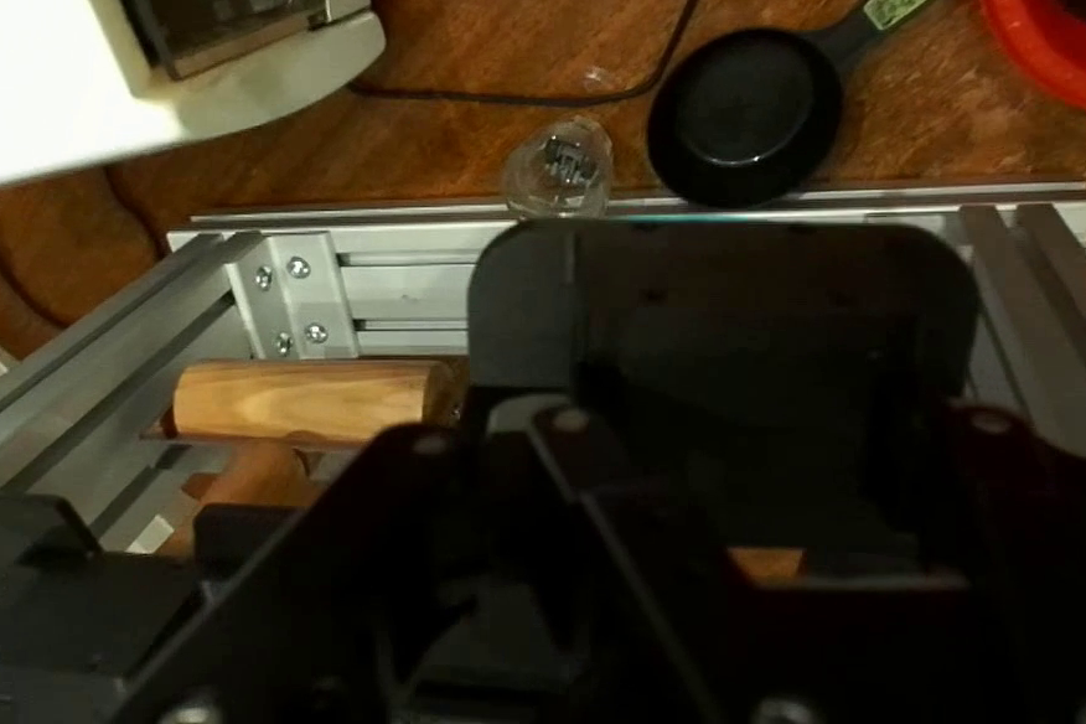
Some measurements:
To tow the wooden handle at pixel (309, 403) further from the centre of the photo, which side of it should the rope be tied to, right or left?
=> Left.
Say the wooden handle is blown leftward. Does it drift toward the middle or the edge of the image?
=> The edge.
